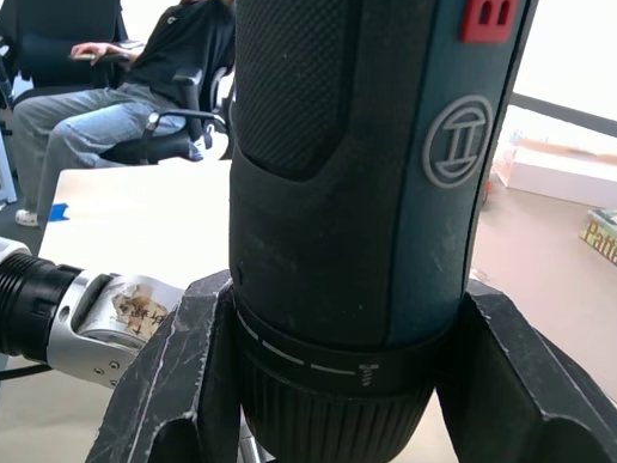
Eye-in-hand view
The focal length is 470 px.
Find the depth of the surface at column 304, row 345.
It's about 68mm away.
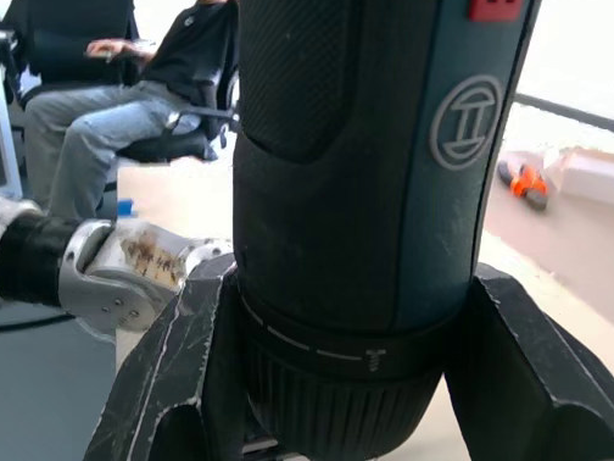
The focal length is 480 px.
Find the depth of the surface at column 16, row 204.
It's about 297mm away.
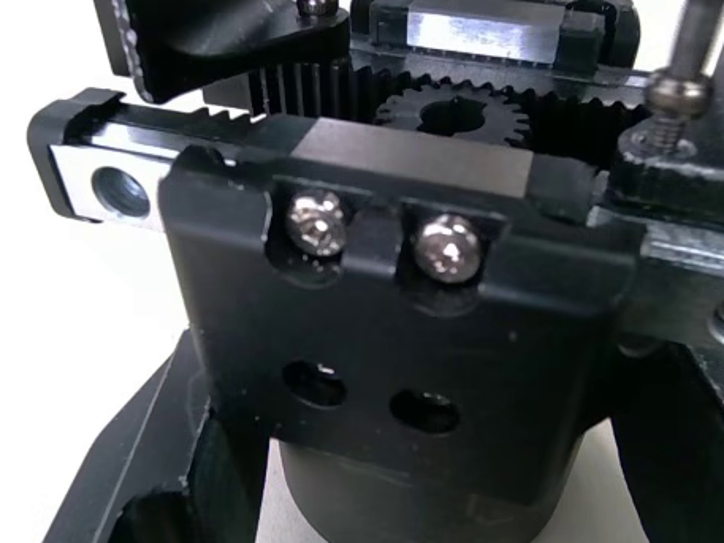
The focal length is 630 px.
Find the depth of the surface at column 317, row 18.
It's about 71mm away.
